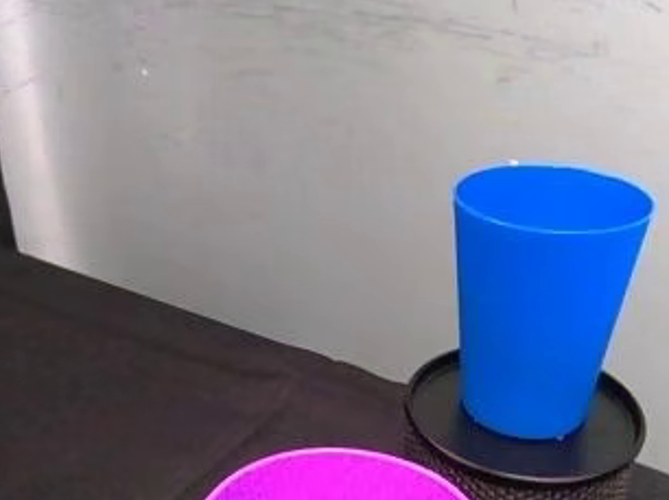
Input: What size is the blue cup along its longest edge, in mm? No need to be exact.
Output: About 95 mm
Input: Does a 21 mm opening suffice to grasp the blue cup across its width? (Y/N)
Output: N
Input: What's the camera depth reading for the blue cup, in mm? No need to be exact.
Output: About 253 mm
